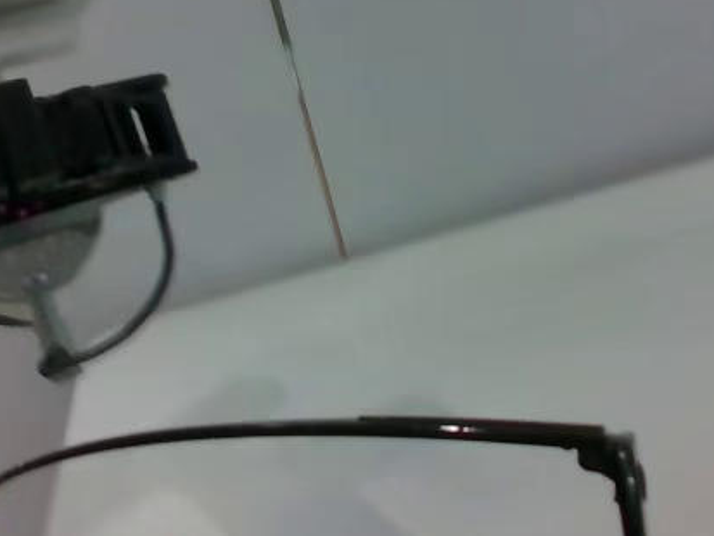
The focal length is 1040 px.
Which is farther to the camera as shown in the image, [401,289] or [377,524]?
[401,289]

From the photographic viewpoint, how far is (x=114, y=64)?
0.724 metres

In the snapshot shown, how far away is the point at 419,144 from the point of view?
2.615 feet

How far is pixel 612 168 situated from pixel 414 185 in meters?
0.164

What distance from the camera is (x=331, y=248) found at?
2.689 ft

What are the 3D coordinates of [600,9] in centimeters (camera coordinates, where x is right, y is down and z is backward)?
(18.2, -19.4, -77.9)

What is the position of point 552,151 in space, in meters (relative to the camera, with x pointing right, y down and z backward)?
(0.154, -0.092, -0.822)

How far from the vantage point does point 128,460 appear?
25.76 inches

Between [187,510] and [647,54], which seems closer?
[187,510]

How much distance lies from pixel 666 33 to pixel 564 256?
0.197m

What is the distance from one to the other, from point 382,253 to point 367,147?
85 millimetres

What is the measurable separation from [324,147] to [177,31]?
138 mm

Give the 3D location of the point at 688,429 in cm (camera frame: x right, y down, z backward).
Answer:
(17.7, 8.6, -56.3)

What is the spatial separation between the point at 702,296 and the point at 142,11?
418mm

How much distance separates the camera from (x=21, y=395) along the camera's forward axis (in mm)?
818

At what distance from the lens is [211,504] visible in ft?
1.962

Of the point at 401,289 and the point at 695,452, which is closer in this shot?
the point at 695,452

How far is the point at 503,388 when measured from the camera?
24.98 inches

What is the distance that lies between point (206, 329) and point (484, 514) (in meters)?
0.309

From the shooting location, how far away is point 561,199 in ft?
2.741

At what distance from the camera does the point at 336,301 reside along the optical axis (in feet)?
2.516
